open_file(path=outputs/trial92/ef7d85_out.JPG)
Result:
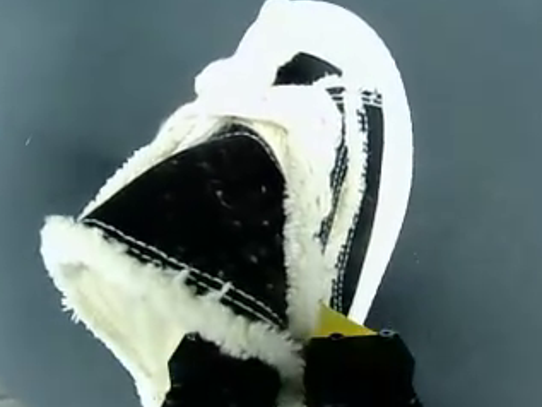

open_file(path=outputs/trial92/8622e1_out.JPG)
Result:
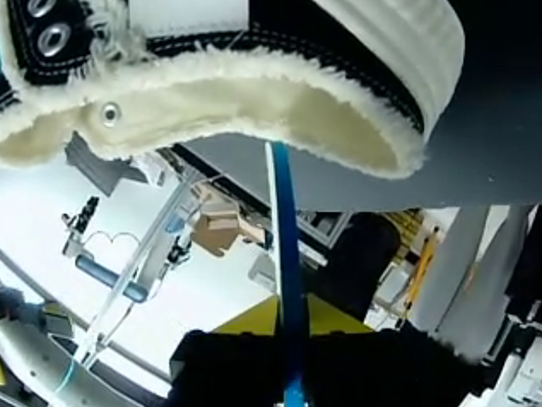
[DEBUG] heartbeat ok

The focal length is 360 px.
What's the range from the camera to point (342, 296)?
about 2.039 meters

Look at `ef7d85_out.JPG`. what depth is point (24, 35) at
about 0.291 meters

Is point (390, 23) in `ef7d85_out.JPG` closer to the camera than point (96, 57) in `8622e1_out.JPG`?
no

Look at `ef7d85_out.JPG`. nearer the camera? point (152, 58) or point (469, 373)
point (469, 373)

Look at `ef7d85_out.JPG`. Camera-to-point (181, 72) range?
about 0.237 meters

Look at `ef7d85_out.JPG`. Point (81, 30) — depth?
about 0.269 meters

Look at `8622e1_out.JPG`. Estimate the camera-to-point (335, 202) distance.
about 0.420 meters

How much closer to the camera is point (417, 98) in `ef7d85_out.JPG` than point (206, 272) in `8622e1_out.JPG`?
3.080 meters

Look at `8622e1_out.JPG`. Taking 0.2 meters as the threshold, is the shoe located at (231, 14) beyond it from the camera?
no

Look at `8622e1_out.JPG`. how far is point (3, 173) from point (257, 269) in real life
about 2.697 meters

